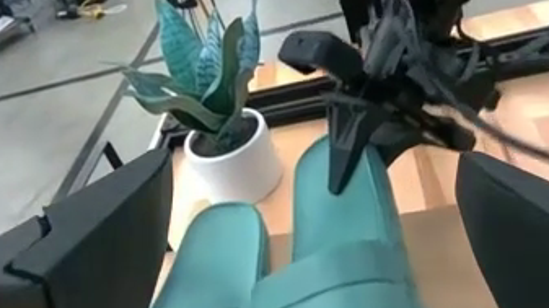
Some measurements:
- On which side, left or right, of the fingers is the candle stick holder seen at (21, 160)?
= no candle stick holder in view
